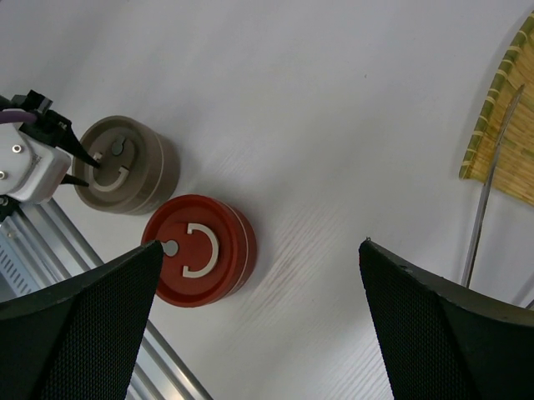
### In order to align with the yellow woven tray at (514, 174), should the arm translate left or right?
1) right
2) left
1)

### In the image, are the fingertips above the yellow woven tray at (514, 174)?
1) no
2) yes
1)

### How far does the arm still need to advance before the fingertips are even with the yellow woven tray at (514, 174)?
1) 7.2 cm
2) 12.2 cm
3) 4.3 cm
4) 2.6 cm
2)

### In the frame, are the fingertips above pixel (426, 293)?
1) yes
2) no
1)

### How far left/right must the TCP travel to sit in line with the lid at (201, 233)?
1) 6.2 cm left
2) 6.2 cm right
1)

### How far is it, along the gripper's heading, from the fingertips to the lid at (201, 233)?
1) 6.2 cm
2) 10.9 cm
2)

